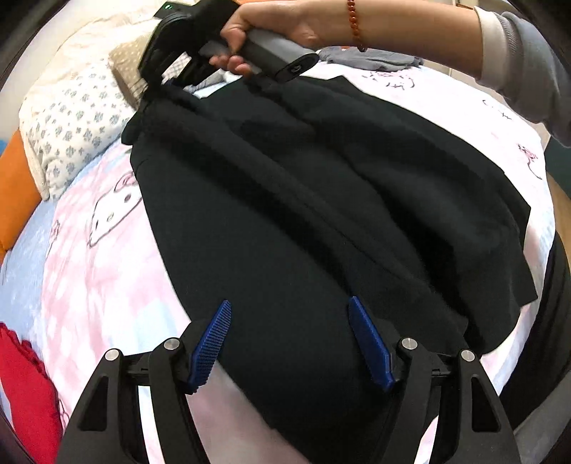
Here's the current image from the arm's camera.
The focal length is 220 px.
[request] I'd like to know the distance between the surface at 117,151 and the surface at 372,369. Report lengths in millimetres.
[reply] 639 mm
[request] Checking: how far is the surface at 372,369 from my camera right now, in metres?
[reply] 0.07 m
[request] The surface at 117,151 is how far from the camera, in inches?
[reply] 16 in
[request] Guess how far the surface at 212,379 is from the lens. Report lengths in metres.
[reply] 0.11 m
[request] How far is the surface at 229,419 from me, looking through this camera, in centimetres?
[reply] 10 cm
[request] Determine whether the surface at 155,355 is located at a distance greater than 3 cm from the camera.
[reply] yes
